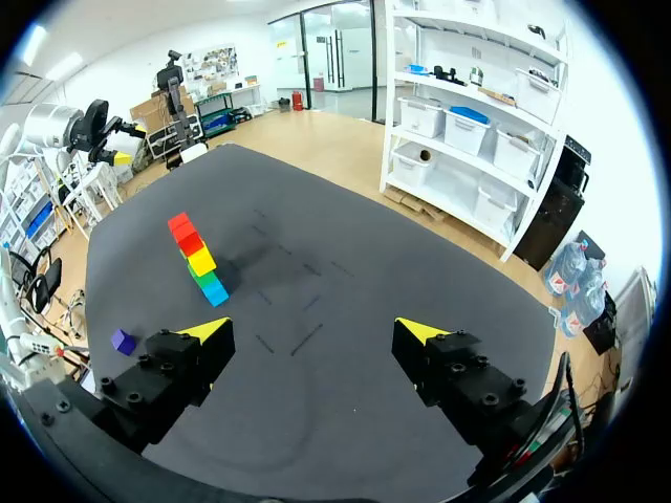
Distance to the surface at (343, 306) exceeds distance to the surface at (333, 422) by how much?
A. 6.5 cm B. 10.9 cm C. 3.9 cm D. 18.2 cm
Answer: B.
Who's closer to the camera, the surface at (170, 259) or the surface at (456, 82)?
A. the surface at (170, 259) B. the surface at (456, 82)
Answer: A.
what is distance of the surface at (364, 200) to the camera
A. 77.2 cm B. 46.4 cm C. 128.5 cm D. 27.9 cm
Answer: B.
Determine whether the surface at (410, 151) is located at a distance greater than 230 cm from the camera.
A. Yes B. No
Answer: B.
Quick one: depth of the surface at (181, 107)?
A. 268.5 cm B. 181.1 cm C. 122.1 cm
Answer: B.
